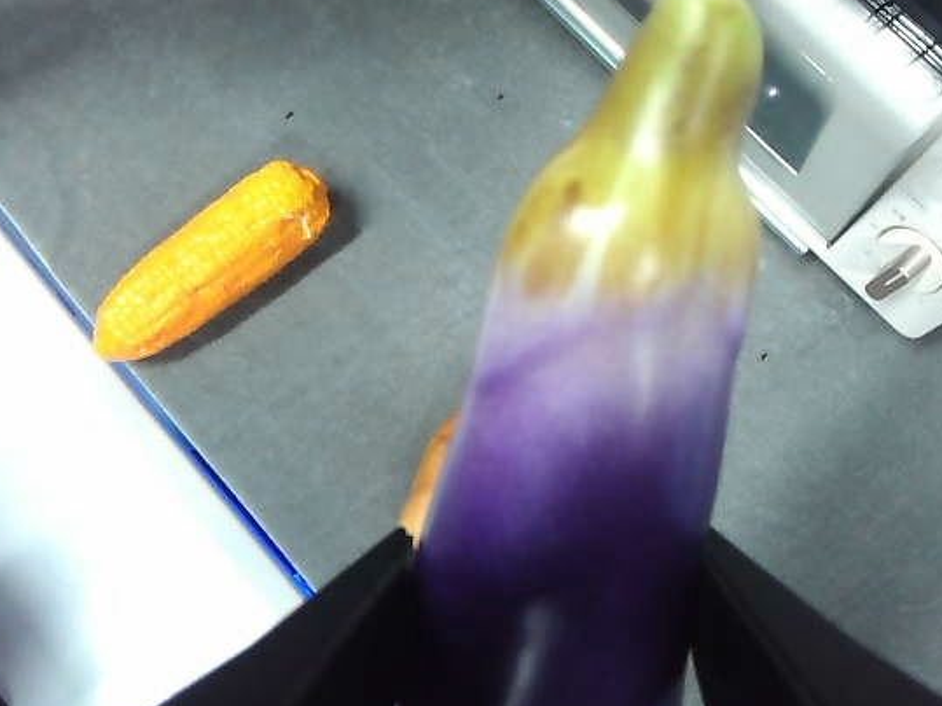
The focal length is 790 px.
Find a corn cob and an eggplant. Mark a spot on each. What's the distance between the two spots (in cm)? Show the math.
Corn cob: pixel (238, 242), depth ≈ 39.1 cm
Eggplant: pixel (556, 563), depth ≈ 9.5 cm
Difference in the image plane ≈ 17.4 cm
Depth difference = 39.1 − 9.5 = 29.6 cm
Total distance = √(difference in the image plane² + depth difference²) = √(17.4² + 29.6²) = 34.3 cm
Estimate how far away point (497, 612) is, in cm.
9.6
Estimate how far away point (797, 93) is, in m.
0.358
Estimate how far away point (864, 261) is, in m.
0.395
